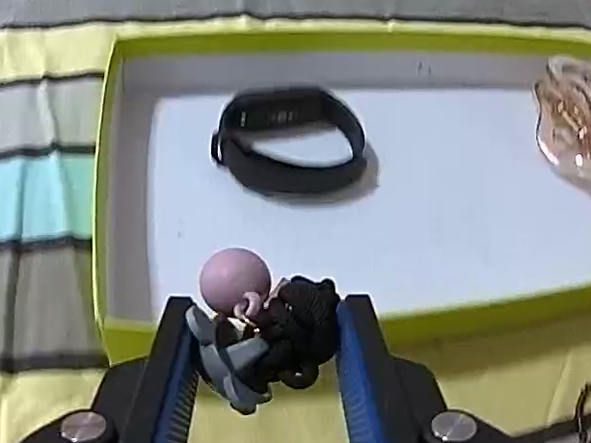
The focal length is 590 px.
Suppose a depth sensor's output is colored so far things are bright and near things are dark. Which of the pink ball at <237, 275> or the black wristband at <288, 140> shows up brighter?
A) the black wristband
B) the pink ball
A
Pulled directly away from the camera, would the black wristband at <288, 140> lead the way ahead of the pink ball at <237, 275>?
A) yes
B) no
A
